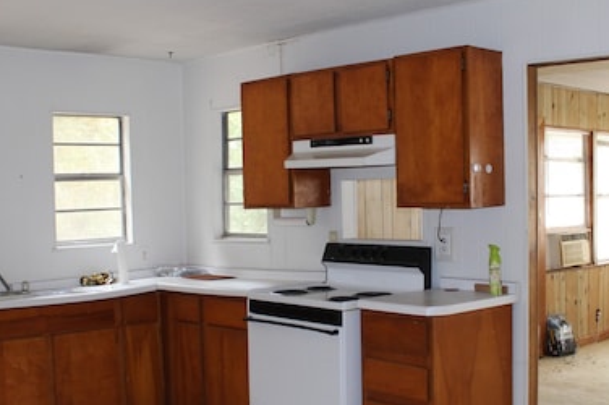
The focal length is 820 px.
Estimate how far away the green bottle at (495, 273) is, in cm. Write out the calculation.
Edge pixels: (494, 243), (496, 296)
Physical size ≈ 26.2 cm
Size in the image = √((496 − 494)² + (296 − 243)²) = 53 px
Distance from the camera = focal length × physical size ÷ size in the image = 820 × 26.2 ÷ 53 = 405.4 cm
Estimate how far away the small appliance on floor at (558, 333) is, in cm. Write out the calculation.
Edge pixels: (559, 314), (559, 357)
Physical size ≈ 37.2 cm
Size in the image = 357 − 314 = 43 px
Distance from the camera = focal length × physical size ÷ size in the image = 820 × 37.2 ÷ 43 = 709.4 cm
